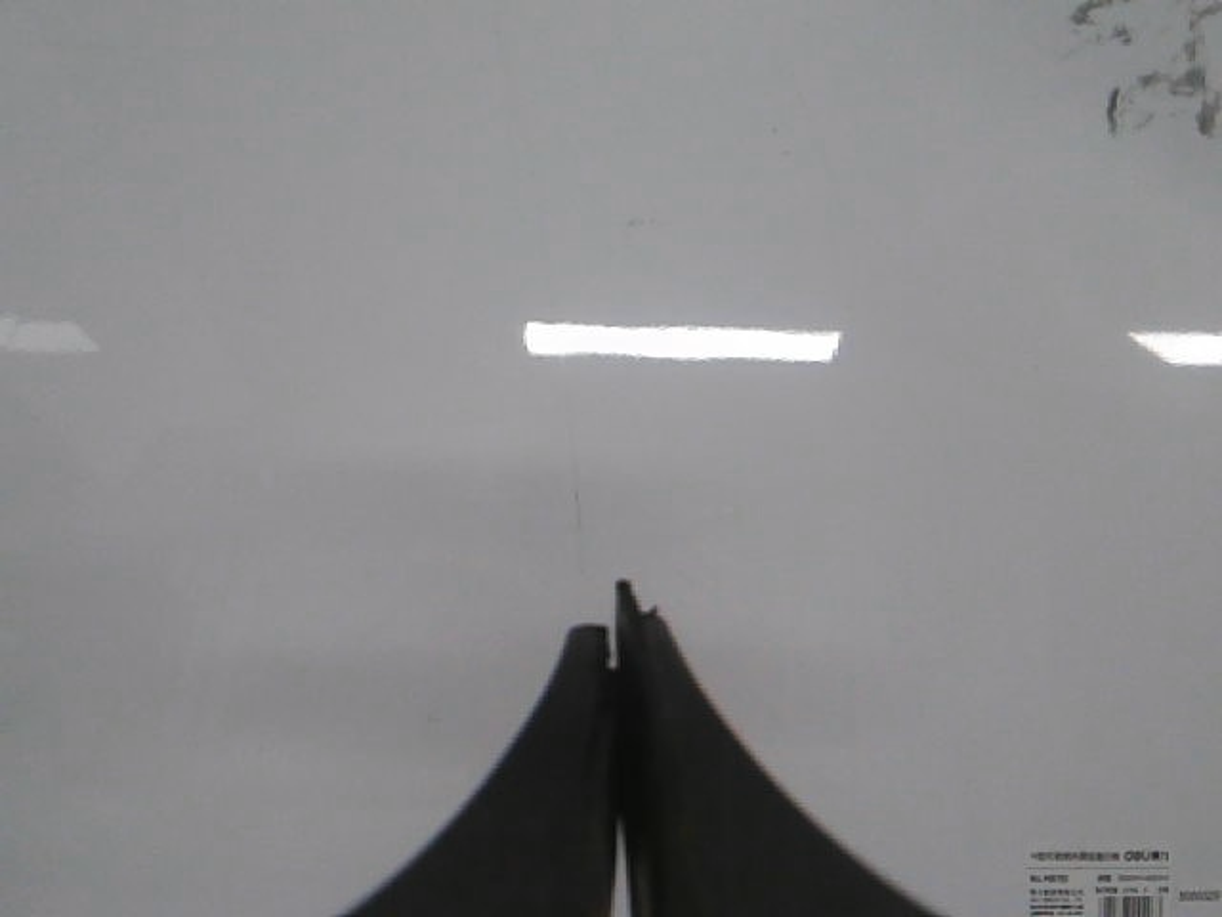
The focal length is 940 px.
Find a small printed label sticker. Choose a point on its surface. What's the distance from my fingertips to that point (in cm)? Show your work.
Where the fingertips would meet: pixel (629, 694), depth ≈ 11.7 cm
Small printed label sticker: pixel (1123, 883), depth ≈ 30.2 cm
Forward = object depth - fingertip depth = 30.2 - 11.7 = 18.5 cm
Right of the fingertips ≈ 16.2 cm
Down from the fingertips ≈ 11.0 cm
Straight-line distance = sqrt(forward^2 + right^2 + down^2) = sqrt(18.5^2 + 16.2^2 + 11.0^2) = 26.9 cm
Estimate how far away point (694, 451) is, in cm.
31.3
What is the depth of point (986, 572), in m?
0.31
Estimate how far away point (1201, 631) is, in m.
0.30
